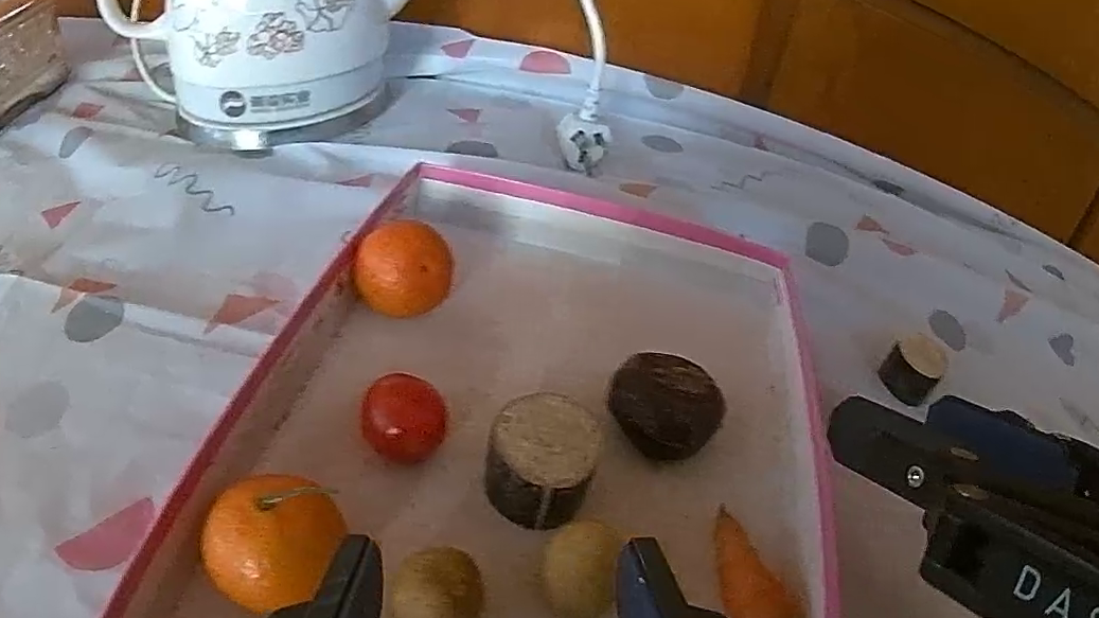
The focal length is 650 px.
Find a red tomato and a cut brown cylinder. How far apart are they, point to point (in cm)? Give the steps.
Red tomato: at (405, 416), depth ≈ 20.2 cm
Cut brown cylinder: at (542, 459), depth ≈ 19.0 cm
Difference in the image plane ≈ 4.3 cm
Depth difference = 20.2 - 19.0 = 1.2 cm
Distance = √(difference in the image plane² + depth difference²) = √(4.3² + 1.2²) = 4.5 cm
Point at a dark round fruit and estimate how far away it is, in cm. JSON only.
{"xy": [663, 404], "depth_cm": 21.8}
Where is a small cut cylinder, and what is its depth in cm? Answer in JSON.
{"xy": [911, 366], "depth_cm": 27.3}
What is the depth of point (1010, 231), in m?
0.441
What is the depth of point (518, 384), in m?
0.247
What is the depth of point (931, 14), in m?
0.369
